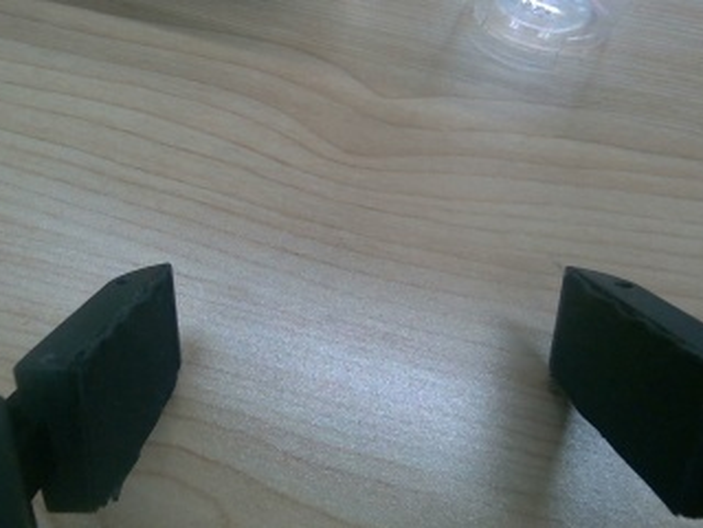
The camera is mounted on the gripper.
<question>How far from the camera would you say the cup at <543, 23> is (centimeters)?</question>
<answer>16.6</answer>
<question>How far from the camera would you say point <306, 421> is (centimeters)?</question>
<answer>9.7</answer>
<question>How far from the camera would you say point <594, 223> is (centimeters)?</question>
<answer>12.7</answer>
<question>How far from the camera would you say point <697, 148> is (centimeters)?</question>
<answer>14.2</answer>
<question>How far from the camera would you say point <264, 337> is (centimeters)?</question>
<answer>10.5</answer>
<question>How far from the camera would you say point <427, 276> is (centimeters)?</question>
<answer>11.6</answer>
